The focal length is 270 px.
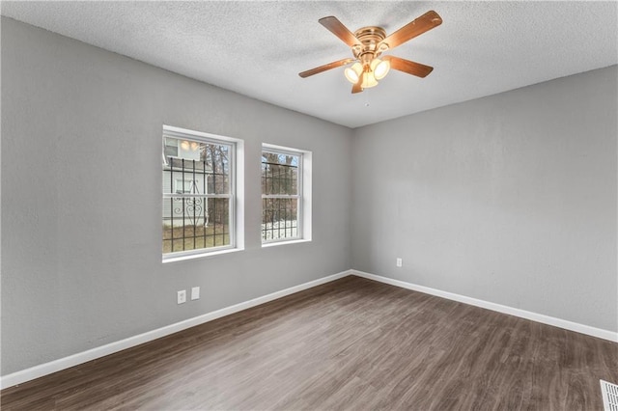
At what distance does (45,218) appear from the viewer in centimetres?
209

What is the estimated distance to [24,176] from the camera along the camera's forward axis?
201 cm

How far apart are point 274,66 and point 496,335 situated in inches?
135

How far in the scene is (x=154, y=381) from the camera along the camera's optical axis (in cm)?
202

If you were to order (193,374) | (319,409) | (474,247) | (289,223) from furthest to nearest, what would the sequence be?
(289,223), (474,247), (193,374), (319,409)

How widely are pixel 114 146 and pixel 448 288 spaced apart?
418 centimetres

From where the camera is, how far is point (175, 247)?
294 centimetres

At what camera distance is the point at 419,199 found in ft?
13.2

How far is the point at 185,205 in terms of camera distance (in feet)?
9.93

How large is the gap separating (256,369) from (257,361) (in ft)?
0.37

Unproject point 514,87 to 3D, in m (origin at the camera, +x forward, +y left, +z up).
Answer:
(3.10, -2.32, 1.34)

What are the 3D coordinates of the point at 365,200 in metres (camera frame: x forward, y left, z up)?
(4.67, -0.96, 0.09)

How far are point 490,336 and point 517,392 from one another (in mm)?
844

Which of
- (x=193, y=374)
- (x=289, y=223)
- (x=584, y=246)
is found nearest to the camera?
(x=193, y=374)

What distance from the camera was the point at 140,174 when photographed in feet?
8.40

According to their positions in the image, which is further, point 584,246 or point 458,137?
point 458,137

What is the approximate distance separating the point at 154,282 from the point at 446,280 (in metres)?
3.56

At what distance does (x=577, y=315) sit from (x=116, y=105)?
15.9 ft

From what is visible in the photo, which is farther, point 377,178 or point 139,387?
point 377,178

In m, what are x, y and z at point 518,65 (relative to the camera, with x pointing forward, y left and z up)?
(2.58, -1.96, 1.32)

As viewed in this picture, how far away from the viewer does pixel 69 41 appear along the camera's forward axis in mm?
2178

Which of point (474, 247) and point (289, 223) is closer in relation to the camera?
point (474, 247)

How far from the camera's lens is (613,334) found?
259cm
